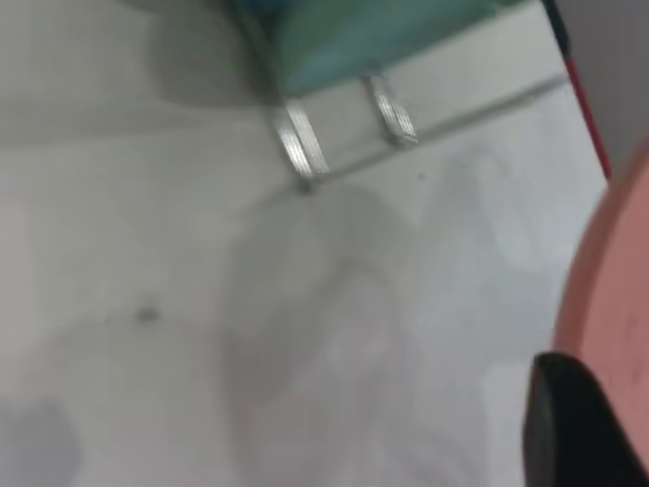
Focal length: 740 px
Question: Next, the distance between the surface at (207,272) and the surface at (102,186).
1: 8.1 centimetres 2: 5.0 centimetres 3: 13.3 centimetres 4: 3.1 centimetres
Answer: 2: 5.0 centimetres

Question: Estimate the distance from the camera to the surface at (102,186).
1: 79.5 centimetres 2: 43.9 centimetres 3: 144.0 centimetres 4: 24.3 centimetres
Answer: 4: 24.3 centimetres

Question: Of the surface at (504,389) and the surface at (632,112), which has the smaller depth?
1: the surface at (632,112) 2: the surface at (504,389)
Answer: 2: the surface at (504,389)

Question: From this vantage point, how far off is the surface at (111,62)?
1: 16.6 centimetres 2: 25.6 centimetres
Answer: 2: 25.6 centimetres

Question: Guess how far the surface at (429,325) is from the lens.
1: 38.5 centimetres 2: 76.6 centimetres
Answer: 1: 38.5 centimetres

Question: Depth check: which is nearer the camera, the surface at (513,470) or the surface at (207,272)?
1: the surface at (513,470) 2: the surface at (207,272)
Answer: 2: the surface at (207,272)

